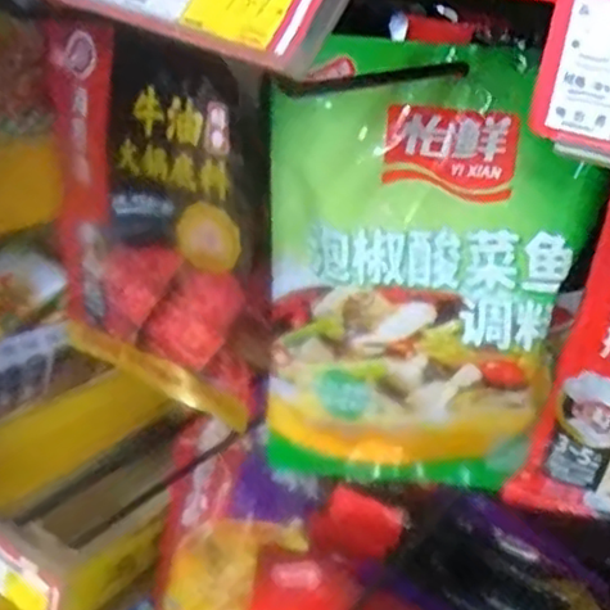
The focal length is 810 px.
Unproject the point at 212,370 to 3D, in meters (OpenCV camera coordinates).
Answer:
(-0.051, 0.036, 0.447)

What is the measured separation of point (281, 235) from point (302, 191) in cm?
3.0

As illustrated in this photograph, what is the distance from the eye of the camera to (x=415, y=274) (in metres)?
0.419

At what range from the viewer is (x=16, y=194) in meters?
0.542

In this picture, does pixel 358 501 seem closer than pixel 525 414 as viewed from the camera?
No

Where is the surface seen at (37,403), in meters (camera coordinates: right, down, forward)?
(-0.187, 0.069, 0.571)

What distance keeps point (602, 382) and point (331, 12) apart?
0.273 m

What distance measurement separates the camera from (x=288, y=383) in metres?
0.476

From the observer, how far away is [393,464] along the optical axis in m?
0.480

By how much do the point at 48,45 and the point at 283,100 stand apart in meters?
0.166

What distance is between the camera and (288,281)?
453 millimetres

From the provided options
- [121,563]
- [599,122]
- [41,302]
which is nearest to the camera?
[599,122]

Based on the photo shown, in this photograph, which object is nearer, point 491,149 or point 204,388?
point 491,149

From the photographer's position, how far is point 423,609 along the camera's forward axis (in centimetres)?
45.1

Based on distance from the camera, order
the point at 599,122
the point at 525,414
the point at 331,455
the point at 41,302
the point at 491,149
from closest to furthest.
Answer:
1. the point at 599,122
2. the point at 491,149
3. the point at 525,414
4. the point at 331,455
5. the point at 41,302

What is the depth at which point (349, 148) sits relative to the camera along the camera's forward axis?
1.326 ft

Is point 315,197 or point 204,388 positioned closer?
point 315,197

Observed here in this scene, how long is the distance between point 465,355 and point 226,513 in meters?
0.301

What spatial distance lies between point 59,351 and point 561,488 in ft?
1.080

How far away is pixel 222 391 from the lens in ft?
1.482

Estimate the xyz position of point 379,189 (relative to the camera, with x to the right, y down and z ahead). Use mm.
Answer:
(38, -60, 413)

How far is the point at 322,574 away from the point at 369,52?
294 mm

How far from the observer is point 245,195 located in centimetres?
41.0
